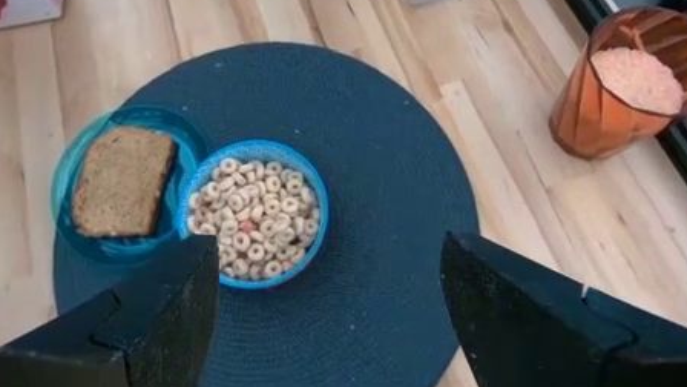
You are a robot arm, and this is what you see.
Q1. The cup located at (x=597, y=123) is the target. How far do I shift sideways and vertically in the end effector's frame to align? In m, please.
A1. 0.223 to the right; 0.051 down

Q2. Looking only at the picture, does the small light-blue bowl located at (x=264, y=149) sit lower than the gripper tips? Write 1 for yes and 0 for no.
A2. 0

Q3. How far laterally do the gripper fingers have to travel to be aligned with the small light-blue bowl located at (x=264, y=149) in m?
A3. 0.032 to the left

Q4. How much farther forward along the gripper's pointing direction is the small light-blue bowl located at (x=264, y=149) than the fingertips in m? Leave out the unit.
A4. 0.296

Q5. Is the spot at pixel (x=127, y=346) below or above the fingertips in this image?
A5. below

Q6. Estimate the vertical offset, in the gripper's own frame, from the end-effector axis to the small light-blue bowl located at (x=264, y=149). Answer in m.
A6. 0.083 down

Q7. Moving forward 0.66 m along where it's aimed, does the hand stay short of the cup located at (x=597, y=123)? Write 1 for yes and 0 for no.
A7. 0

